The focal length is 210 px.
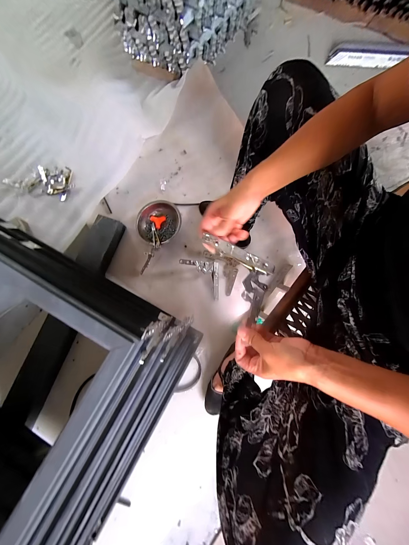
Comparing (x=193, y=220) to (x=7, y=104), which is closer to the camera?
(x=193, y=220)

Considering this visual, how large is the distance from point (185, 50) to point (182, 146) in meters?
0.414

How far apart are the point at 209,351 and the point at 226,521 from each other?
460 millimetres

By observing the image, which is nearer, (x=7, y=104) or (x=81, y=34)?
(x=7, y=104)

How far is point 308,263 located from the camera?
0.508m

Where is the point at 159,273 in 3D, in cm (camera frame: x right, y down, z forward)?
(-17.6, 0.4, 80.1)

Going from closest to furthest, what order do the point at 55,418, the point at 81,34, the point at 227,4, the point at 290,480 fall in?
the point at 290,480 < the point at 55,418 < the point at 227,4 < the point at 81,34

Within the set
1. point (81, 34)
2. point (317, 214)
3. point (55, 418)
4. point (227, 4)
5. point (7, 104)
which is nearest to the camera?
point (317, 214)

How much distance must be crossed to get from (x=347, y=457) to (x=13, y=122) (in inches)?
65.20

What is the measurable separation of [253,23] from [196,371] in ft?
5.506

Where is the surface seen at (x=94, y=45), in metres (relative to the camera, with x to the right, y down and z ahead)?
(-0.530, -1.091, 0.986)

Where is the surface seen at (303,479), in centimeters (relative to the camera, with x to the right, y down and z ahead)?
(12.8, 26.9, 26.7)

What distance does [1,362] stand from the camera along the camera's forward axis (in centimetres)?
77.8

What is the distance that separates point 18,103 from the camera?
97.3 centimetres

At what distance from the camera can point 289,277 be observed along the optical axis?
0.743 meters

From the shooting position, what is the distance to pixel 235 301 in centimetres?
76.9

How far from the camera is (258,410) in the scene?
39.0 centimetres

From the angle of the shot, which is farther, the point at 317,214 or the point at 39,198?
the point at 39,198

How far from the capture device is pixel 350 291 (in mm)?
349

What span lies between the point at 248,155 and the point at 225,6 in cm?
94.5

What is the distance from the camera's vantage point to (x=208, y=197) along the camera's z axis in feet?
2.859

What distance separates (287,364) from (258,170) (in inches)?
12.13

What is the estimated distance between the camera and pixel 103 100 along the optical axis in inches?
35.52
